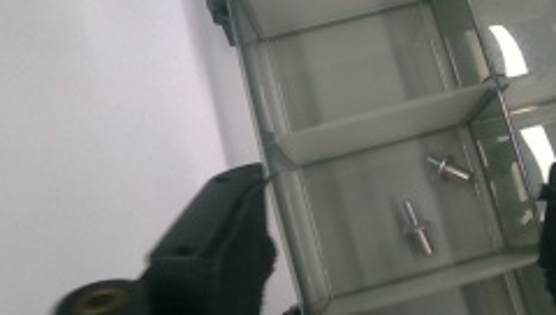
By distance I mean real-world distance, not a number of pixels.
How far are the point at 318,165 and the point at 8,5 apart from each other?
132 millimetres

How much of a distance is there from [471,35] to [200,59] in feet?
0.32

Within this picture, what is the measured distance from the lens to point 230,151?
0.18 meters

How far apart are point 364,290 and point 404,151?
4.9cm

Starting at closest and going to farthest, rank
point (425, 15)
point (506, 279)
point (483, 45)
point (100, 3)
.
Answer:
1. point (483, 45)
2. point (506, 279)
3. point (425, 15)
4. point (100, 3)

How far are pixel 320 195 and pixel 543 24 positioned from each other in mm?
103

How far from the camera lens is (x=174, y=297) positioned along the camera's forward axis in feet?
0.22

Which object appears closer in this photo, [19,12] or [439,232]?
[439,232]

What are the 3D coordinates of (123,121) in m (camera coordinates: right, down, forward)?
(-0.054, -0.013, 0.192)

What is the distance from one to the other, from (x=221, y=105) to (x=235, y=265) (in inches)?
4.64

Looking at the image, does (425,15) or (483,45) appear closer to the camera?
(483,45)

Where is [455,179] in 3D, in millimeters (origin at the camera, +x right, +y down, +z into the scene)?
(60, 7, 165)

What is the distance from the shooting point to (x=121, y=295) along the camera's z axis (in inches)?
2.63

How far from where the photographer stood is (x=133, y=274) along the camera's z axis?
0.597 feet

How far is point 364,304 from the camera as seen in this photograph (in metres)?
0.14

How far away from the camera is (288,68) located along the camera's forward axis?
18.4 centimetres

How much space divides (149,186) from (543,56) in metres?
0.15

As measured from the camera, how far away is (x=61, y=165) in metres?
0.19

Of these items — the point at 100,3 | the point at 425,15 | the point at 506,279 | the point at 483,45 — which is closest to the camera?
the point at 483,45

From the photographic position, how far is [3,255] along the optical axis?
7.49 inches

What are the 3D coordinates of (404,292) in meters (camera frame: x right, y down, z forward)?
(0.036, 0.039, 0.140)

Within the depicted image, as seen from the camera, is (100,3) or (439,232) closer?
(439,232)

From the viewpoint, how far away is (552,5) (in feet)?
0.57
